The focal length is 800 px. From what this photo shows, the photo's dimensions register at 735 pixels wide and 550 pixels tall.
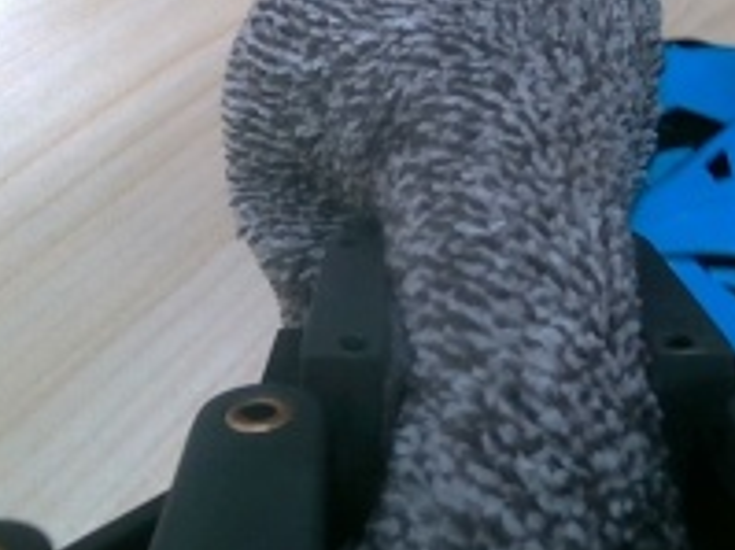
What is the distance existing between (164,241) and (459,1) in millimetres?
126

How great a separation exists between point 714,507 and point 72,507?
0.435ft

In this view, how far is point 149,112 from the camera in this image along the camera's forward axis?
21.8 centimetres

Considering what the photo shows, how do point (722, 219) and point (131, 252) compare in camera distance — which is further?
point (131, 252)

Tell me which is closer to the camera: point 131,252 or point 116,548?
point 116,548

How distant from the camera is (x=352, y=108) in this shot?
9.1 centimetres

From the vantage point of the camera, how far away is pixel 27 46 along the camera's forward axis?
0.226 m

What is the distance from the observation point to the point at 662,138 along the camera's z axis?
4.93 inches

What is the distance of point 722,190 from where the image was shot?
0.389 ft

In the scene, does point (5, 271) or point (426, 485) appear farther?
point (5, 271)

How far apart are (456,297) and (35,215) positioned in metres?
0.152

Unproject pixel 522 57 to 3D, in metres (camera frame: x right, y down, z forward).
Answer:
(0.017, -0.024, 0.087)

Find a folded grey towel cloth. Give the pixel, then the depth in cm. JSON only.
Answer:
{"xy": [452, 142], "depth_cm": 8.3}

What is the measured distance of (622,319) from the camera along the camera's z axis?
0.246ft

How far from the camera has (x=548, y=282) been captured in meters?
0.075

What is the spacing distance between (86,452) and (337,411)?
0.114 metres

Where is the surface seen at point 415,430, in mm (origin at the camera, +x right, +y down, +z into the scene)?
(4, 14, 71)

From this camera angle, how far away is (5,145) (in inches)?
8.18
